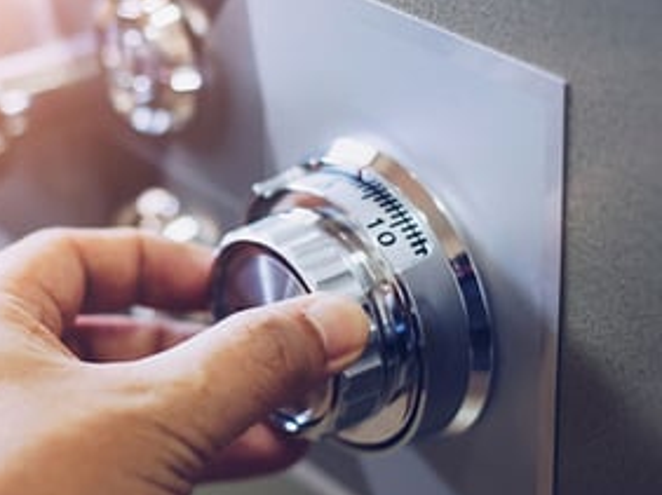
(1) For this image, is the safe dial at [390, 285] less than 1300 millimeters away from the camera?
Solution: yep
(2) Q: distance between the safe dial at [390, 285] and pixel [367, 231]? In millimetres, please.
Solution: 15
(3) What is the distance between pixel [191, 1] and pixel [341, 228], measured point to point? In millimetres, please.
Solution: 84
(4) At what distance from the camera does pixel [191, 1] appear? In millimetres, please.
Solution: 660
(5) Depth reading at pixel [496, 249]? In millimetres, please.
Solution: 590
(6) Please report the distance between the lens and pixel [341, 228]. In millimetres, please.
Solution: 618
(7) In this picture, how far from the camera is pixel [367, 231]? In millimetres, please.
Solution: 614
